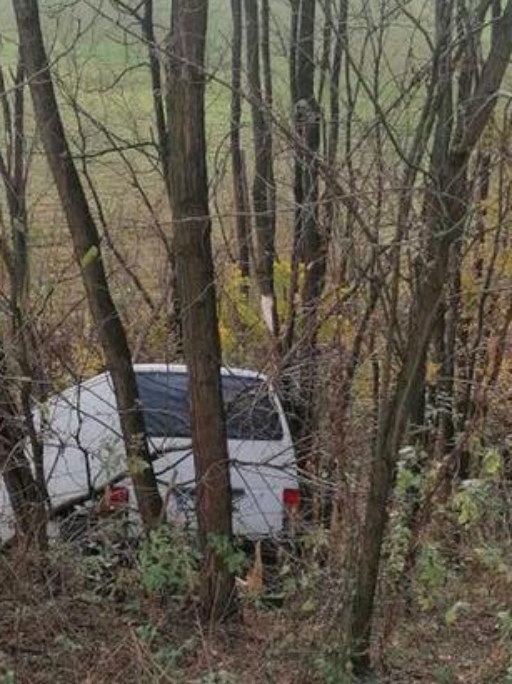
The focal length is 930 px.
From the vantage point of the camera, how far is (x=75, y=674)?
16.6 ft

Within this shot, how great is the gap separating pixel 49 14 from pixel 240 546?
13.6ft

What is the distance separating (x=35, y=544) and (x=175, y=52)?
3164 mm

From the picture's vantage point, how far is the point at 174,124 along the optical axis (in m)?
5.57

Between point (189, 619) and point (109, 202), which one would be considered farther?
point (109, 202)

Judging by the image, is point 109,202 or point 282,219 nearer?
point 109,202

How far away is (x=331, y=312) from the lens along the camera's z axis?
6.53 m

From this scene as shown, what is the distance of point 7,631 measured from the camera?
17.6 ft

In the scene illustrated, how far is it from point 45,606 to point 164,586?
2.51 feet

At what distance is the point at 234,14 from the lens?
10797 millimetres

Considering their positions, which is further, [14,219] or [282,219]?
[282,219]

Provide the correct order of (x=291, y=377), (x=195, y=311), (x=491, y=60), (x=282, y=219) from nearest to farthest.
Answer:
(x=491, y=60)
(x=195, y=311)
(x=291, y=377)
(x=282, y=219)

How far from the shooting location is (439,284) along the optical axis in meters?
4.71

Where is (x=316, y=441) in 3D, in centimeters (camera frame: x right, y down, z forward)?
(41, 70, 658)

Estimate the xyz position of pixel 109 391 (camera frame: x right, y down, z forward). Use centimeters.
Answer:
(-107, 36, 673)

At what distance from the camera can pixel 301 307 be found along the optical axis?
290 inches

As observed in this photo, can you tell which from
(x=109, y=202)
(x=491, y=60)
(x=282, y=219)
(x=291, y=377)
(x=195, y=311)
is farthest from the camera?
(x=282, y=219)

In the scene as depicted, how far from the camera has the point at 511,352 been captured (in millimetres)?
13022

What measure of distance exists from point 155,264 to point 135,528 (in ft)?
8.97

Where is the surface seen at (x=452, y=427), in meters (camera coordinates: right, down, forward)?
(2.18, 0.98, 10.67)

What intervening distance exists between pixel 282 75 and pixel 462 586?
764 cm

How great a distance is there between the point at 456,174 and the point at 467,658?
300 cm

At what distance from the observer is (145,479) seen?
6195 mm
